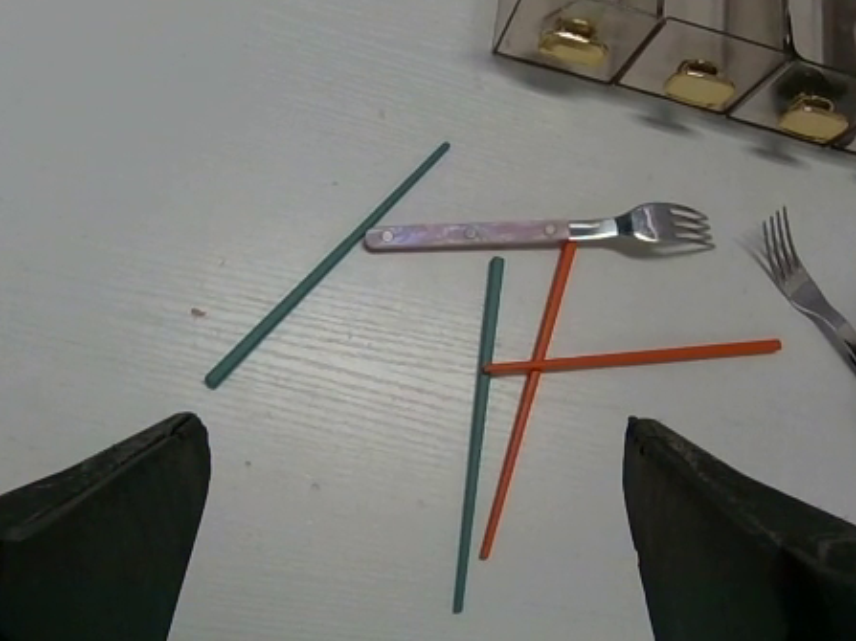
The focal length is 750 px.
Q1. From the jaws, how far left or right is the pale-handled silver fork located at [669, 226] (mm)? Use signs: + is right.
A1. +137

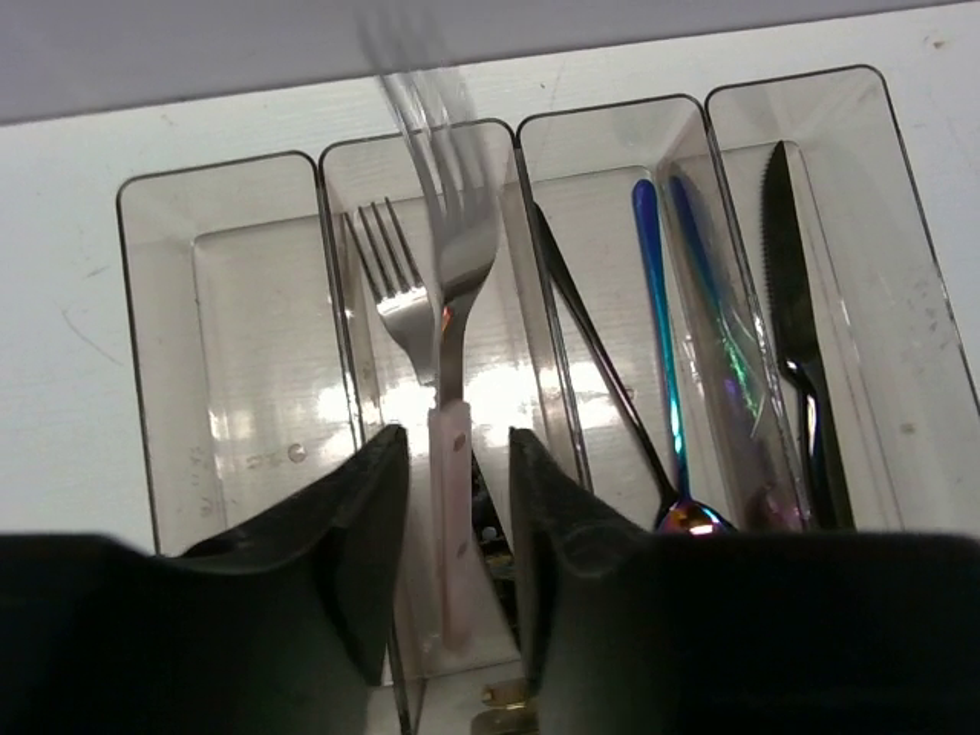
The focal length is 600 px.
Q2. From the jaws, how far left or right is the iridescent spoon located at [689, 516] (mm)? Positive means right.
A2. +101

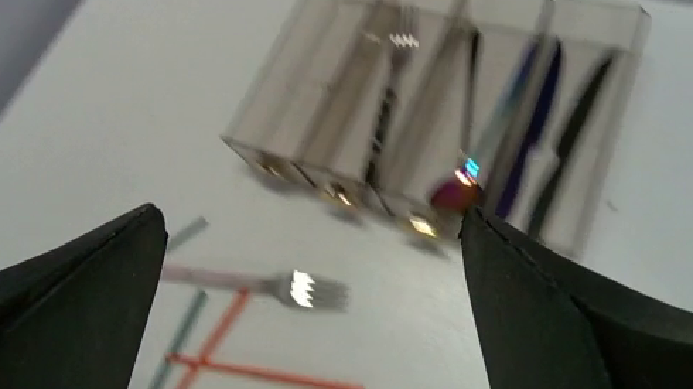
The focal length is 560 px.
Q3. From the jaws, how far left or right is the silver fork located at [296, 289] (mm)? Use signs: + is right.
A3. -30

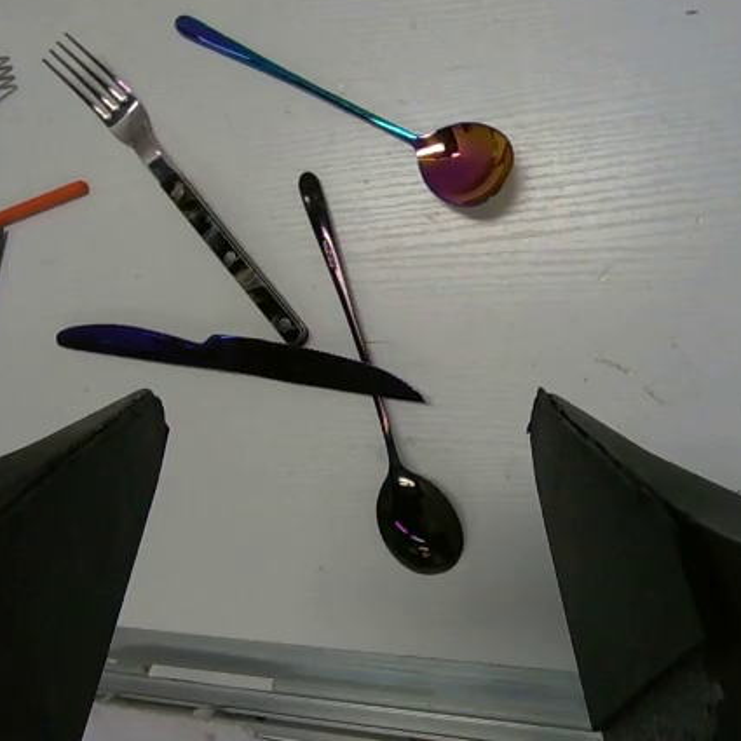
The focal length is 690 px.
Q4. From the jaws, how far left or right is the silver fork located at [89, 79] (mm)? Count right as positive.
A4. -159

